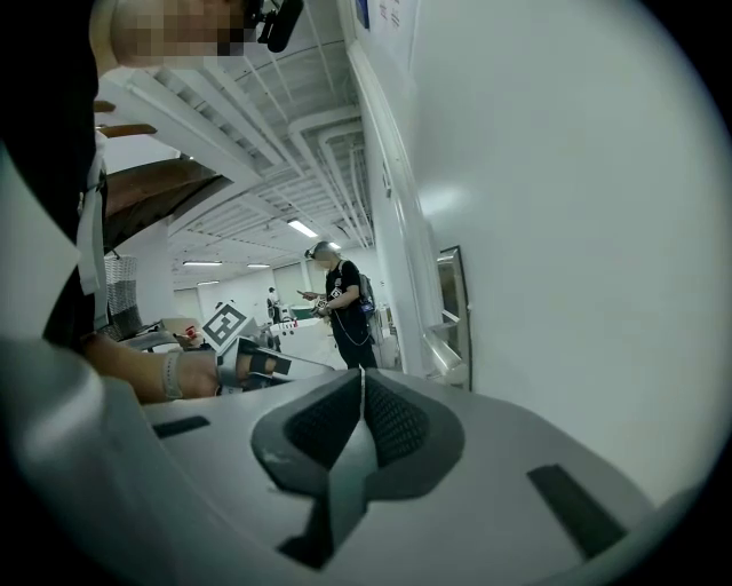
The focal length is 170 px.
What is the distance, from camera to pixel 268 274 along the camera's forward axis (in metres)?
4.422

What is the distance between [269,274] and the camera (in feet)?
14.513

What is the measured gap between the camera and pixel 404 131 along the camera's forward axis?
0.291 m

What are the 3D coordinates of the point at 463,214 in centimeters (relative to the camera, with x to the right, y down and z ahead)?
(12.1, -9.0, 18.9)

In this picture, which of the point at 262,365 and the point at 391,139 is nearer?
the point at 262,365

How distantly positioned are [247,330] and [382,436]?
19.9 centimetres

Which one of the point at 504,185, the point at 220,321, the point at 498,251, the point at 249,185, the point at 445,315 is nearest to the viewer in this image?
the point at 504,185

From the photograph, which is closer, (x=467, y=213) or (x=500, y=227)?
(x=500, y=227)

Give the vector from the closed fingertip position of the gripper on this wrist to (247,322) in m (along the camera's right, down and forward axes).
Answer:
(-0.144, -0.008, 0.088)

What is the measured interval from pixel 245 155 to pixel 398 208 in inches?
69.81

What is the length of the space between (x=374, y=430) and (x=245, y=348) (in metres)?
0.179

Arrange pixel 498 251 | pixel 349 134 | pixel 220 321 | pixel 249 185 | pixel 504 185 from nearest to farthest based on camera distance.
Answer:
1. pixel 504 185
2. pixel 498 251
3. pixel 220 321
4. pixel 349 134
5. pixel 249 185

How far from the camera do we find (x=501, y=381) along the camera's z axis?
0.156 meters

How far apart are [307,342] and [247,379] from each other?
132.76 inches

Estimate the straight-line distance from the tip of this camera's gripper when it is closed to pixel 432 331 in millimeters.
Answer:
188

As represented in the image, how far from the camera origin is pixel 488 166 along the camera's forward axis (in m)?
0.117

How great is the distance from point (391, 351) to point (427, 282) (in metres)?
2.436

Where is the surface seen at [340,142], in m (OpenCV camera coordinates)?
(-0.222, -1.246, 1.228)

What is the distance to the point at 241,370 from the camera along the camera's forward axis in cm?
16.9

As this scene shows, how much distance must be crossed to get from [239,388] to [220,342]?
0.194 feet

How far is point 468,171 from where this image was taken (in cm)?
15.0

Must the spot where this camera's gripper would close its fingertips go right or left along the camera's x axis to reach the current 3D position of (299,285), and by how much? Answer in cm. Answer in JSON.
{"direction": "left", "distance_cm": 174.0}

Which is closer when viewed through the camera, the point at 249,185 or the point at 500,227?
the point at 500,227

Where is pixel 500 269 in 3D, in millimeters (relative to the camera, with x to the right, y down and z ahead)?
(132, -17, 145)

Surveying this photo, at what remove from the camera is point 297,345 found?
3228mm

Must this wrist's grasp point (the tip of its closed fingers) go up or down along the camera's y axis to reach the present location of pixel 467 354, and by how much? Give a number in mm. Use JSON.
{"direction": "down", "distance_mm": 49}

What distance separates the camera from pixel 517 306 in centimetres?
12.7
